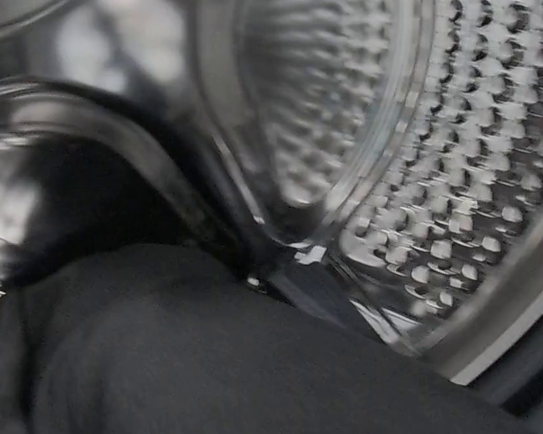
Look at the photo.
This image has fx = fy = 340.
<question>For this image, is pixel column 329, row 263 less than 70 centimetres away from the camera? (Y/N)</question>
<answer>Y</answer>
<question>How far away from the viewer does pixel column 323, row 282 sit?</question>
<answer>30.8 centimetres</answer>
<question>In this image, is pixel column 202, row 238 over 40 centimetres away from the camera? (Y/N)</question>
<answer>N</answer>
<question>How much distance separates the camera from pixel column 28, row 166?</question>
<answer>19.6 centimetres</answer>
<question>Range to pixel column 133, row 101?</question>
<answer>20.5 centimetres</answer>
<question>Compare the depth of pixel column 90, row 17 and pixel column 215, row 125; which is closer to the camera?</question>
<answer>pixel column 90, row 17</answer>
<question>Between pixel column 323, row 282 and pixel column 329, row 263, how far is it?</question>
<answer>4.1 centimetres</answer>
